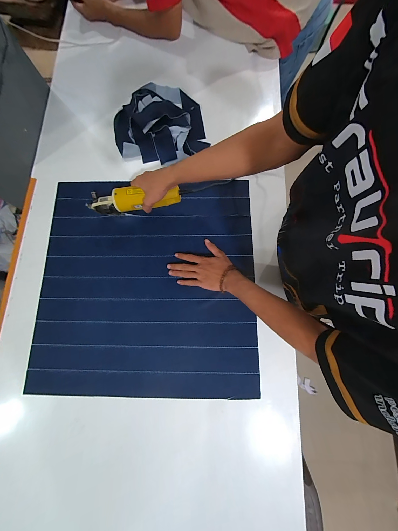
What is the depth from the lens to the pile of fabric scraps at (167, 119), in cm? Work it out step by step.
Opposite edges: (113, 124), (203, 124)
Actual size across the line of sight ≈ 28.9 cm
Size in the image = 203 − 113 = 90 px
Focal length ≈ 210 px
Depth = focal length × actual size / size in the image = 210 × 28.9 / 90 = 67.4 cm
